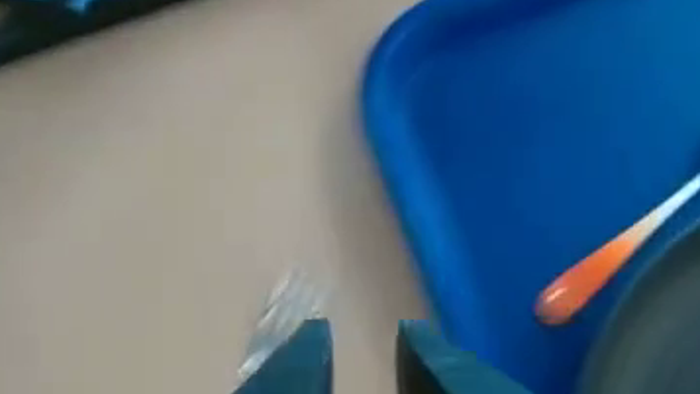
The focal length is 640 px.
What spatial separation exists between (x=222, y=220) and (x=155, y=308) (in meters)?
0.056

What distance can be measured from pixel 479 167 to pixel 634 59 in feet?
0.328

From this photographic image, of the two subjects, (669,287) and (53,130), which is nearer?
(669,287)

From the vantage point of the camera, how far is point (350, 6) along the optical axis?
37.7 cm

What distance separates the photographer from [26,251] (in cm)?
33.2

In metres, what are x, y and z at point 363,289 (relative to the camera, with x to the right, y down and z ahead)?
(0.006, 0.045, 0.306)

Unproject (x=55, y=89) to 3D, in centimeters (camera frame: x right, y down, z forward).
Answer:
(-17.5, -6.4, 37.5)

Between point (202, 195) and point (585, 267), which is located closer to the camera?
point (585, 267)

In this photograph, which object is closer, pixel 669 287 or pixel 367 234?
pixel 669 287

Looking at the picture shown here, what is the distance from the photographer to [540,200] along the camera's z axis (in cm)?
31.0

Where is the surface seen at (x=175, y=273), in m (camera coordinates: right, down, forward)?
(-0.089, 0.039, 0.319)

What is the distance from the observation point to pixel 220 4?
0.388 meters

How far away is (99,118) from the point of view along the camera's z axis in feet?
1.192

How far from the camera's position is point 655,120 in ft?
1.055

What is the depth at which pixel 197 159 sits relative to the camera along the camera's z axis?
0.345 meters

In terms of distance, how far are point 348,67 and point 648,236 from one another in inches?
6.89

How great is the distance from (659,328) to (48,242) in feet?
0.979

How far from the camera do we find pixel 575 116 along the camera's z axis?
1.073 feet

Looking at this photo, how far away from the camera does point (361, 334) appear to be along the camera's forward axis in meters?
0.297

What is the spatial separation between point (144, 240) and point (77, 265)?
0.038 meters

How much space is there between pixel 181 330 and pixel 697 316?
22.9 centimetres
